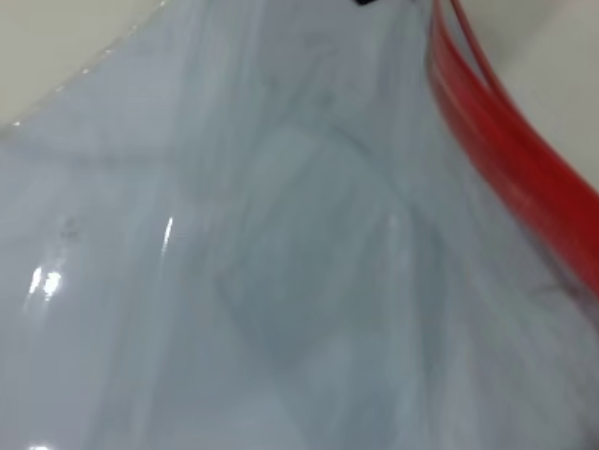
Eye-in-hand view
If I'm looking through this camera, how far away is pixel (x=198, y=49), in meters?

roughly 0.341 m

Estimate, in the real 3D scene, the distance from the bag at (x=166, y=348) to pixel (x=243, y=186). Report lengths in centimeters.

roughly 6.1 cm

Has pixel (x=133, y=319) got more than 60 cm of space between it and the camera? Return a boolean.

false

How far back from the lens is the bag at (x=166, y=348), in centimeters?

roughly 30.3 cm

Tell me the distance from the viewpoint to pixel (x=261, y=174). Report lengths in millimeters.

roughly 318 mm

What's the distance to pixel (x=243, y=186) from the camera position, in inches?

roughly 12.5 in

